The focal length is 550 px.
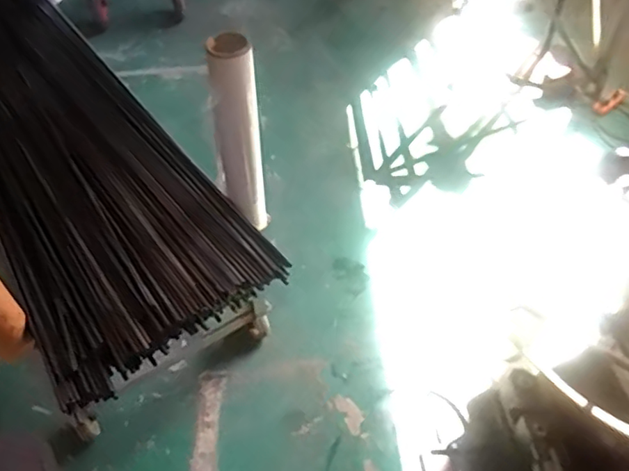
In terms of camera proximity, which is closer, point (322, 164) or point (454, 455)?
point (454, 455)

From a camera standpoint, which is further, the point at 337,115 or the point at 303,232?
the point at 337,115

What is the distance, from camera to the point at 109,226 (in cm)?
128.8

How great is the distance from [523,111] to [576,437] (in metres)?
1.72

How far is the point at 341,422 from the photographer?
1652mm

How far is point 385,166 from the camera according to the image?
236.8 centimetres

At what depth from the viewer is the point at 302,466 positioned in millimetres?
1549

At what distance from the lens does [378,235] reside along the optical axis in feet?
7.43

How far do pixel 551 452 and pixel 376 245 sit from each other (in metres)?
1.06

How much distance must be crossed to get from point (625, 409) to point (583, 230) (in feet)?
3.49

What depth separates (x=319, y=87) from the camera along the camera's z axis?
9.004 feet

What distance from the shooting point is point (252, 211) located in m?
1.32

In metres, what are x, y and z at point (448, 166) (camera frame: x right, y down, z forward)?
(0.572, -0.305, 2.441)

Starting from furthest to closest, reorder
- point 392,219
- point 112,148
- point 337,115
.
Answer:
point 337,115 → point 392,219 → point 112,148

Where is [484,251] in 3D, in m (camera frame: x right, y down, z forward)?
(0.655, 0.058, 2.232)

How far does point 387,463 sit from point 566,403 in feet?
1.62

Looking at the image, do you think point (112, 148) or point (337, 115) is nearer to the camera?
point (112, 148)

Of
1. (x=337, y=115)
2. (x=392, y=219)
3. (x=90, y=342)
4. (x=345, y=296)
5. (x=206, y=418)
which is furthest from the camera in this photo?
(x=337, y=115)

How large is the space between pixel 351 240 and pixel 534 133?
1.09 meters

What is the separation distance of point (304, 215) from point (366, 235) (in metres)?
0.25

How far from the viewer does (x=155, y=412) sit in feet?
5.42

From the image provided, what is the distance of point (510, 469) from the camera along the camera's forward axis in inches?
56.94

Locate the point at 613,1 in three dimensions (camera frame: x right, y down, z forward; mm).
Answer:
(1297, -1029, 2485)
